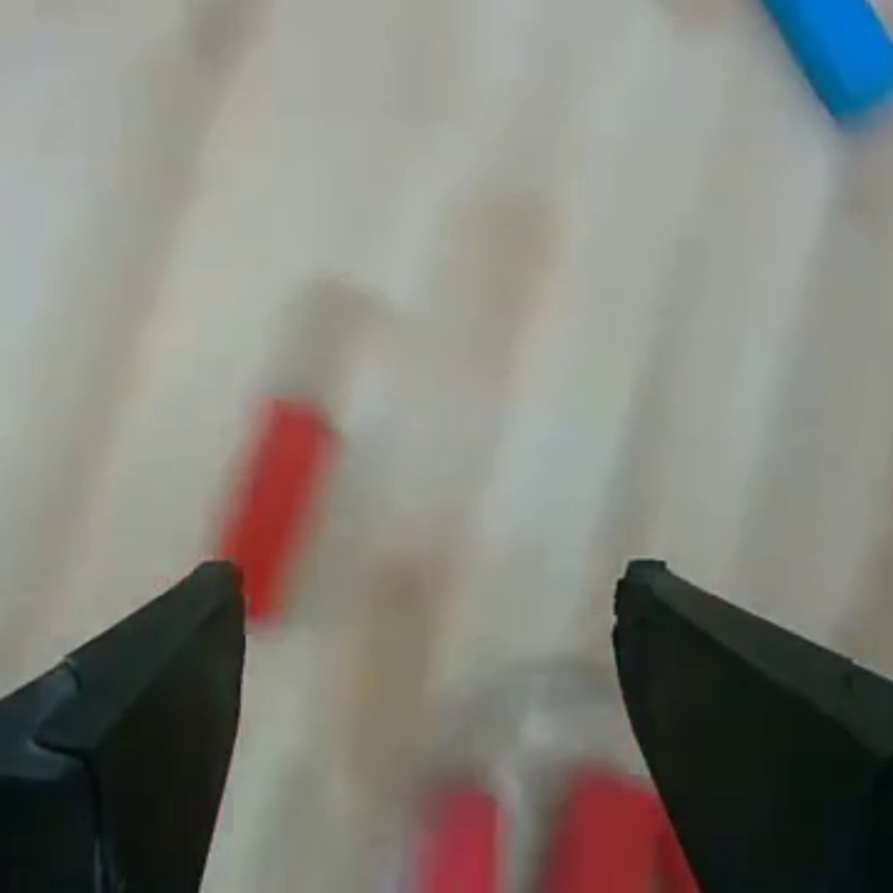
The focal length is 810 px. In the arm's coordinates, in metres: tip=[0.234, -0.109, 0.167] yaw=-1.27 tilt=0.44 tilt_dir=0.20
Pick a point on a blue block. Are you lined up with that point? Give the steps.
Blue block: at (857, 75)
Going straight down, the gripper lands at: (365, 550)
Error right in the image ≈ 0.175 m
Error up in the image ≈ 0.170 m
Image right, in the arm's axes = (cos(yaw), sin(yaw)) = (cos(-1.27), sin(-1.27)) = (0.296, -0.955)
Image up, in the arm's axes = (-sin(yaw), cos(yaw)) = (0.955, 0.296)
Move = error right · image right + error up · image up = 0.175 · (0.296, -0.955) + 0.170 · (0.955, 0.296) = (0.214, -0.117) m
Goal = tip + move = (0.234, -0.109) + (0.214, -0.117) = (0.448, -0.226) m
Length of the move = √(0.214² + (-0.117)²) = 0.244 m
Lined up (within 0.02 m)? 0.244 ≥ 0.02, so no
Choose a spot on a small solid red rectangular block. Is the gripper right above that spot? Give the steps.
Small solid red rectangular block: at (293, 447)
Going straight down, the gripper lands at: (365, 550)
Error right in the image ≈ -0.026 m
Error up in the image ≈ 0.035 m
Image right, in the arm's axes = (cos(yaw), sin(yaw)) = (cos(-1.27), sin(-1.27)) = (0.296, -0.955)
Image up, in the arm's axes = (-sin(yaw), cos(yaw)) = (0.955, 0.296)
Move = error right · image right + error up · image up = -0.026 · (0.296, -0.955) + 0.035 · (0.955, 0.296) = (0.026, 0.035) m
Goal = tip + move = (0.234, -0.109) + (0.026, 0.035) = (0.260, -0.074) m
Length of the move = √(0.026² + 0.035²) = 0.044 m
Lined up (within 0.02 m)? 0.044 ≥ 0.02, so no
